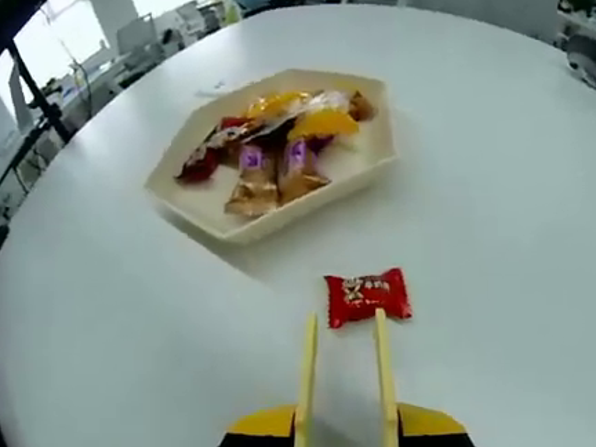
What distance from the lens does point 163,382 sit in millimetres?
150

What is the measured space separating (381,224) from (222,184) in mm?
130

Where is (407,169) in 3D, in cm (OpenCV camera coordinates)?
(8.0, -4.3, 20.6)

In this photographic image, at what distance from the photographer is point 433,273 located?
0.152 m

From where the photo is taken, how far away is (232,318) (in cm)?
16.6

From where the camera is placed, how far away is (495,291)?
135 millimetres

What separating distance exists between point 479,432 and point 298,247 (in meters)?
0.150

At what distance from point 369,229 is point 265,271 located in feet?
0.229

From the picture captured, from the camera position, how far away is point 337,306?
14.3 cm

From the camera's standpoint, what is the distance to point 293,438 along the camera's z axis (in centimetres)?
6.7

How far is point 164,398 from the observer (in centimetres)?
14.3

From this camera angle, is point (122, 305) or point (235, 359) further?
point (122, 305)

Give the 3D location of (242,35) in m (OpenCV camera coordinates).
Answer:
(-0.162, -0.487, 0.629)

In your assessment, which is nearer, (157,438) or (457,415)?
(457,415)

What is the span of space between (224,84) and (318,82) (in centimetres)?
19.5

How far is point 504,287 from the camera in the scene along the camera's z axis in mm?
134

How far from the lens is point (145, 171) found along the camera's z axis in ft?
0.985

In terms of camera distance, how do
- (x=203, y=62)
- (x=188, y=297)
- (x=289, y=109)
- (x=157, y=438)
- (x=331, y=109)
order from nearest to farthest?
(x=157, y=438), (x=188, y=297), (x=331, y=109), (x=289, y=109), (x=203, y=62)

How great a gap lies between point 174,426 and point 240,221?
142 millimetres

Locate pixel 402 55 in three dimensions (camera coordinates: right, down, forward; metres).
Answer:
(0.135, -0.249, 0.353)

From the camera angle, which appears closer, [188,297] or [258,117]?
[188,297]

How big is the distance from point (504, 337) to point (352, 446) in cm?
9.9

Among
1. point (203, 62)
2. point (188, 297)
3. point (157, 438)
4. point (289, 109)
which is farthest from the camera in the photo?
point (203, 62)
